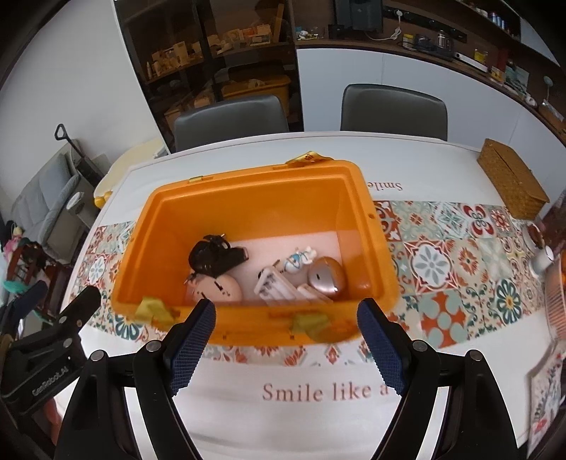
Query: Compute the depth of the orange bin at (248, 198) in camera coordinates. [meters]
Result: 0.290m.
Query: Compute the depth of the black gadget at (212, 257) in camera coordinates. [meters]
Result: 0.320m.
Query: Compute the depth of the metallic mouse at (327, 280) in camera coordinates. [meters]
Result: 0.284m.
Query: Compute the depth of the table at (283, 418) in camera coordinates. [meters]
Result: 0.221m.
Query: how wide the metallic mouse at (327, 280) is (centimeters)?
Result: 5.7cm.
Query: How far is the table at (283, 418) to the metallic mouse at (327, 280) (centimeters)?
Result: 20.2cm.
